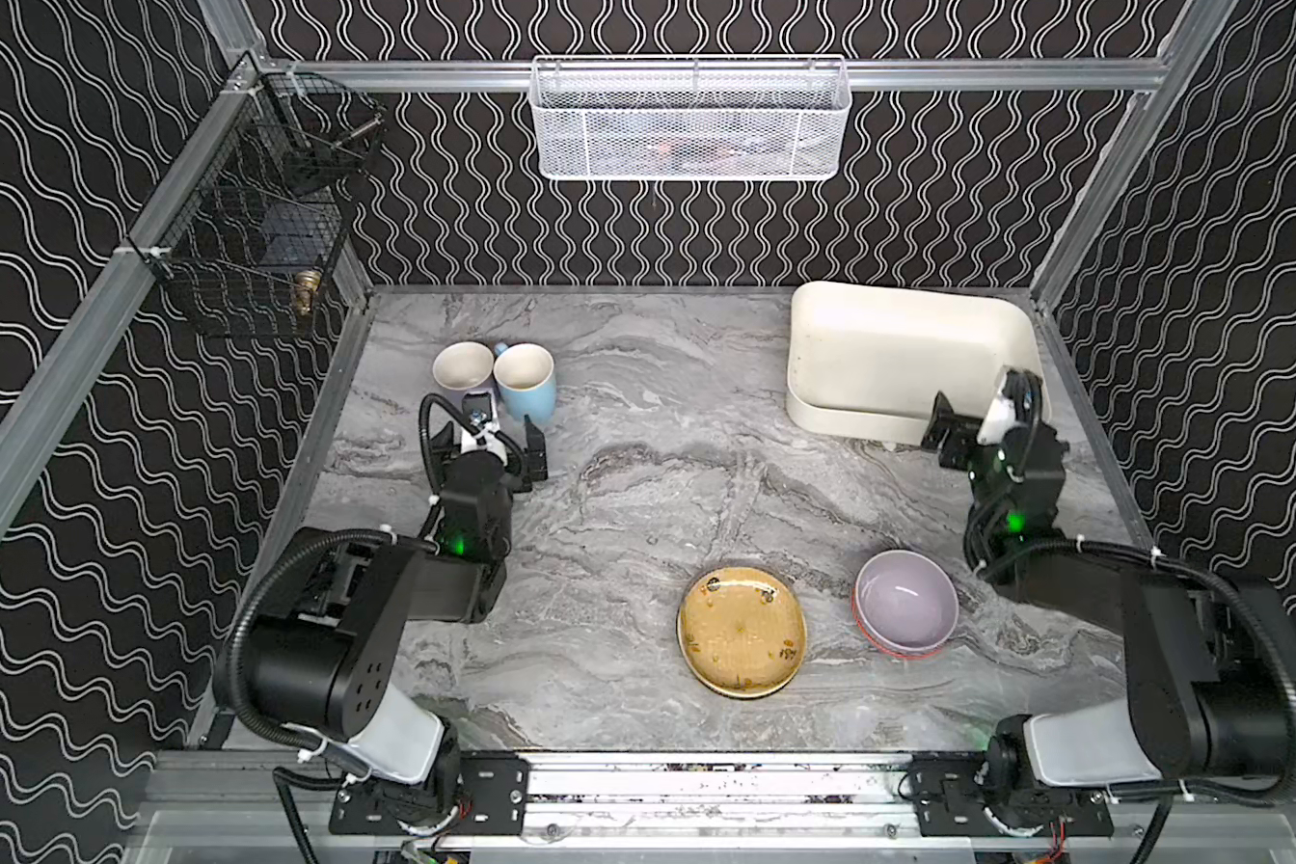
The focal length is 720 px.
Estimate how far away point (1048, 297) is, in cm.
124.2
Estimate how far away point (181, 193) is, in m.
0.772
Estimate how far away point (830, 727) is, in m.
0.806
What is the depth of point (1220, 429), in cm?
85.9
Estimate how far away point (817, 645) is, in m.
0.860
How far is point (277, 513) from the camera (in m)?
1.022
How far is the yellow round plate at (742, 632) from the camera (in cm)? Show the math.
Real span ≈ 15.2 cm
Endpoints: (687, 666), (797, 598)
Span in pixels = √((797 - 687)² + (666 - 598)²) = 129 px
Distance from the camera = focal length · real span / span in pixels = 720 · 15.2 / 129 = 84.8 cm
